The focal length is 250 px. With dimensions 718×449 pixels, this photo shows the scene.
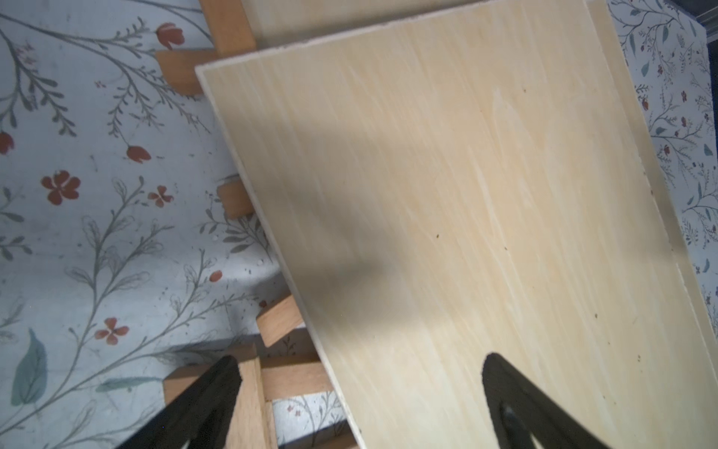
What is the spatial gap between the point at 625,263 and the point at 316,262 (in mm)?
261

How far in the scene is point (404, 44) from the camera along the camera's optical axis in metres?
0.156

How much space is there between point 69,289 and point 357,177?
6.56 inches

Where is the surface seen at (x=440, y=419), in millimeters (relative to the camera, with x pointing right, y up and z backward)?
(50, -111, -152)

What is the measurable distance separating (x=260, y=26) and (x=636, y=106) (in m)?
0.314

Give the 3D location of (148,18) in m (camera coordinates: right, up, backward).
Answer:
(-0.131, 0.120, -0.156)

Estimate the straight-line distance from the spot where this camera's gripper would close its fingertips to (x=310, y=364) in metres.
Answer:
0.074

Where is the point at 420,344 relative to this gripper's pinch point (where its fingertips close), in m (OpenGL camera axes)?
(0.037, -0.017, -0.056)

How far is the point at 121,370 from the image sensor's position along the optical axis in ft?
0.464

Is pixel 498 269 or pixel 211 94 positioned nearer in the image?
pixel 211 94

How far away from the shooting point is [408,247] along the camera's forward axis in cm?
15.2

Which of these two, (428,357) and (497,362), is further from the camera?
(428,357)

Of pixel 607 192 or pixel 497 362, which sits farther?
pixel 607 192

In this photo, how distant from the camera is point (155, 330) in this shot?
0.148 m

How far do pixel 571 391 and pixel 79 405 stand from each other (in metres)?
0.310

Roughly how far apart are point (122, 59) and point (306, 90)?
4.58 inches

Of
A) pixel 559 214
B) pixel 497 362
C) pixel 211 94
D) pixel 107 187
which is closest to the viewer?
pixel 497 362

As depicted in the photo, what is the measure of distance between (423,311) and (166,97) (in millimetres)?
201

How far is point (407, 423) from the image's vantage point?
0.477 ft

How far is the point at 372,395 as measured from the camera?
140 millimetres

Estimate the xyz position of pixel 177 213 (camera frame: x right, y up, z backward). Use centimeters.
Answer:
(-11.2, 0.6, -15.5)

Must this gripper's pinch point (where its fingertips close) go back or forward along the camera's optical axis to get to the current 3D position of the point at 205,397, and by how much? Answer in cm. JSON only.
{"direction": "back", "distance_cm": 2.0}

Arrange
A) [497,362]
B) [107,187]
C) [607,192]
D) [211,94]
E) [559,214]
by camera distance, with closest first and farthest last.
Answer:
[497,362] → [211,94] → [107,187] → [559,214] → [607,192]

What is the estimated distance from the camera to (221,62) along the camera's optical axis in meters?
0.123

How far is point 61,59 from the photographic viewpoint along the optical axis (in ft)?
0.461

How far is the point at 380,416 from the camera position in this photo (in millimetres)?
140

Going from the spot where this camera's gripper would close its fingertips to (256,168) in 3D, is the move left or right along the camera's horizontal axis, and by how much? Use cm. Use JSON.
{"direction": "left", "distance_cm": 5.1}
